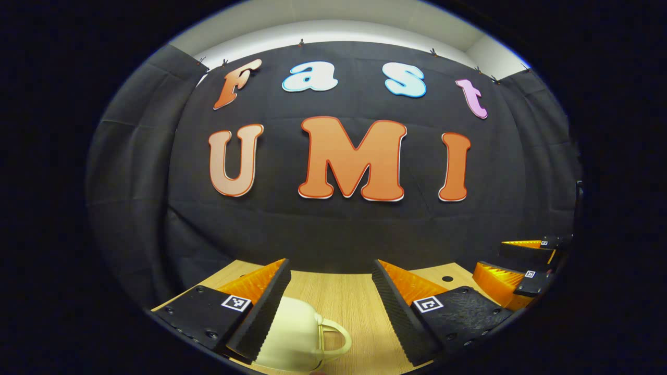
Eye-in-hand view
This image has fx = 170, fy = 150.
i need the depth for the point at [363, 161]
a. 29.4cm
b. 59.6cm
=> b.
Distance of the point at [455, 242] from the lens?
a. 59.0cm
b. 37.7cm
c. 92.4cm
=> a.
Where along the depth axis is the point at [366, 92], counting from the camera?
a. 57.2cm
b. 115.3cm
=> a.
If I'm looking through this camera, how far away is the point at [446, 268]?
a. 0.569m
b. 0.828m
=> a.
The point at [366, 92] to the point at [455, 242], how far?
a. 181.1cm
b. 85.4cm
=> b.
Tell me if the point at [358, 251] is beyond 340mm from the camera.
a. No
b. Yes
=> b.
